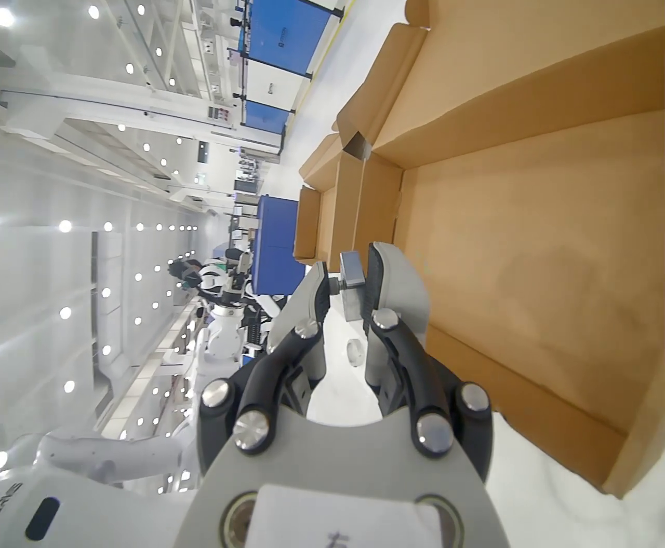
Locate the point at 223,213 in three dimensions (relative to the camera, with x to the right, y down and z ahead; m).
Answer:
(-3.508, -1.492, 7.281)

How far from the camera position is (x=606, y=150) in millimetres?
166

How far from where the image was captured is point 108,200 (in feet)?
15.312

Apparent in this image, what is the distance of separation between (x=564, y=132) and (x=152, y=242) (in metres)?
7.891

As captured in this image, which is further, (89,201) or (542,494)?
(89,201)

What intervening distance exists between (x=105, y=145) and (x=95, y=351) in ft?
12.918

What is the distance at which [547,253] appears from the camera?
19.9 centimetres

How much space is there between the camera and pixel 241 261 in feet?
1.993

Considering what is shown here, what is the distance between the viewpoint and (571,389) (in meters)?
0.174

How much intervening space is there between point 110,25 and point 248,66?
7.113ft

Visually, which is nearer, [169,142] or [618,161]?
[618,161]

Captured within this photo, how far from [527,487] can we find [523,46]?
347 mm

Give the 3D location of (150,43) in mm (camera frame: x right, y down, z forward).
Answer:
(-3448, -3944, 3998)

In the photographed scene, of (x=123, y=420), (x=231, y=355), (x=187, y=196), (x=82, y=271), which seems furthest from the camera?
(x=187, y=196)

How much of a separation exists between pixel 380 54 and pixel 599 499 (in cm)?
50.4

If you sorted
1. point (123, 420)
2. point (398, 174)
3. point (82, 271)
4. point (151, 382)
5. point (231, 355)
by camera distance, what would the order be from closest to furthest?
point (398, 174) → point (231, 355) → point (82, 271) → point (123, 420) → point (151, 382)

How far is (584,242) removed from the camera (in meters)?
0.176

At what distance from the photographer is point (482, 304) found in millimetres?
246

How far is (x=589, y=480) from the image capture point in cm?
11.2

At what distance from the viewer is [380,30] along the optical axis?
6.612 feet

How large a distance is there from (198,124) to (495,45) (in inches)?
213.43

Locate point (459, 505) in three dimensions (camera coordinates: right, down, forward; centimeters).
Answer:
(2.3, 4.8, 4.7)
